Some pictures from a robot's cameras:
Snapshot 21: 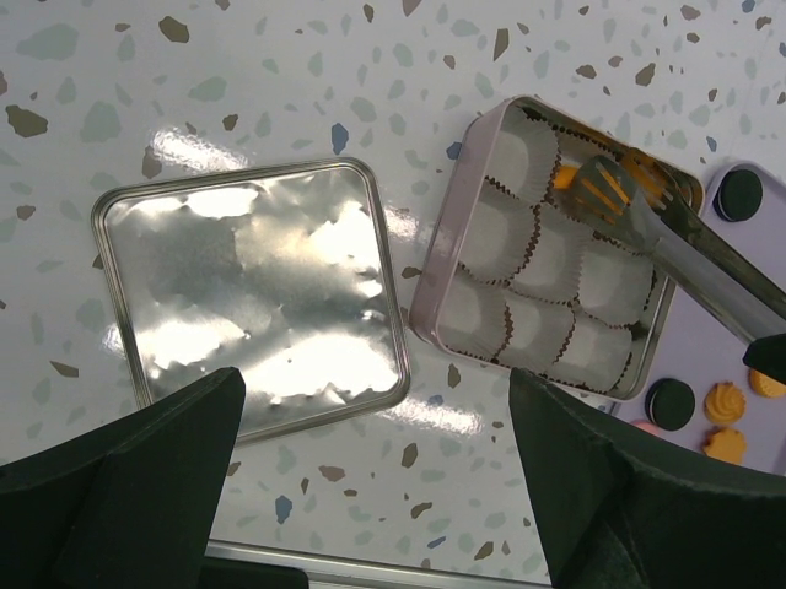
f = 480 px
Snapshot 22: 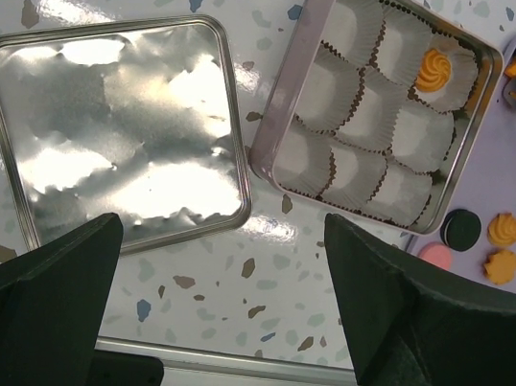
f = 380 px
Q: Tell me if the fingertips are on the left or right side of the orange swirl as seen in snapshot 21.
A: Left
